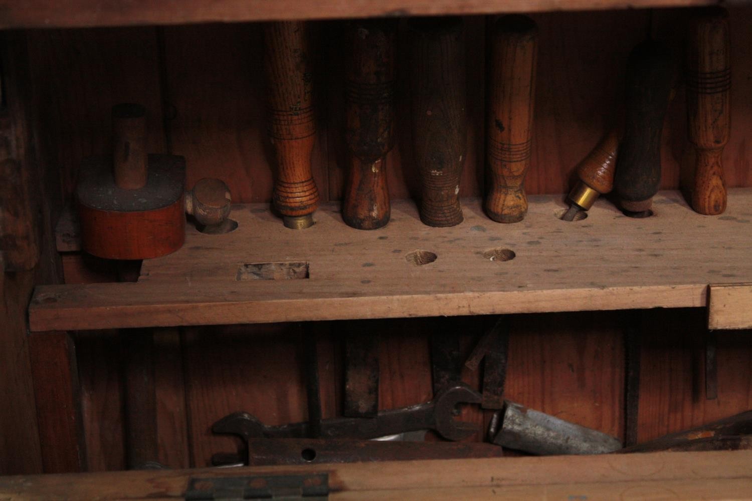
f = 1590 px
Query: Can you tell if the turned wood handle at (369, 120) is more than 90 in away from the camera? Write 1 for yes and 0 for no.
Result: 0
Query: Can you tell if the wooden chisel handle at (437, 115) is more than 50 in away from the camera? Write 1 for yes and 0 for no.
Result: 0
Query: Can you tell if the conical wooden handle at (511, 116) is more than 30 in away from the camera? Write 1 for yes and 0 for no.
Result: 1
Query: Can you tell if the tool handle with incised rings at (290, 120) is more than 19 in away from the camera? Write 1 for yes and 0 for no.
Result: 1
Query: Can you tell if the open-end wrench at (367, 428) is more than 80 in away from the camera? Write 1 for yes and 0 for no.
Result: 0
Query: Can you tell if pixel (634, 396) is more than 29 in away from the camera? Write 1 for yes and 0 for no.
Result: 1
